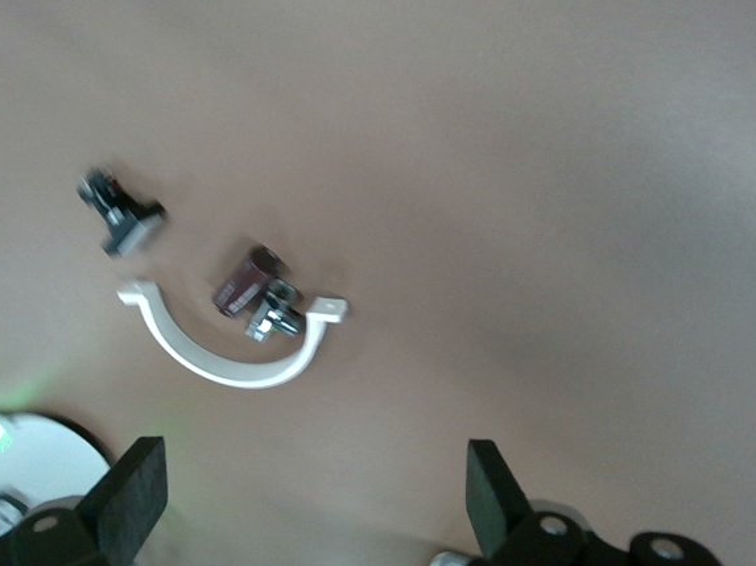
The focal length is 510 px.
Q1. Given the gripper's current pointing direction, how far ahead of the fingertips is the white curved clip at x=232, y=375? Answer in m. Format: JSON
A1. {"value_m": 0.300}

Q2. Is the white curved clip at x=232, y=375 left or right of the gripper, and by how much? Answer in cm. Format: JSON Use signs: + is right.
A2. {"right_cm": -9.6}

